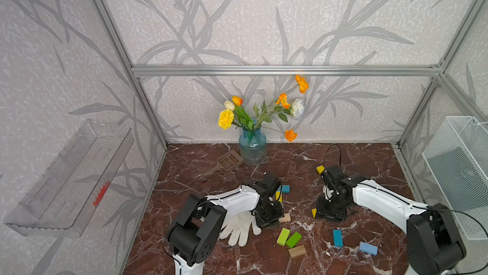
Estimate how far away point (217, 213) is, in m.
0.520
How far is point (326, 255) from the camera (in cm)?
88.3
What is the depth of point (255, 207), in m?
0.712
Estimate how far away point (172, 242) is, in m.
0.533
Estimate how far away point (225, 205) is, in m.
0.565
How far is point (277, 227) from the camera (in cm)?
89.7
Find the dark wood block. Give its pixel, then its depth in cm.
(299, 250), 88.2 cm
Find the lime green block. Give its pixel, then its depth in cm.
(284, 233), 92.5 cm
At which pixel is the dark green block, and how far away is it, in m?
(293, 240), 0.907 m
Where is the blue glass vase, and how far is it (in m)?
(253, 153), 1.065 m
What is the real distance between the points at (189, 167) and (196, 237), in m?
0.674
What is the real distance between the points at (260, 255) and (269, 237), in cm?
7.4
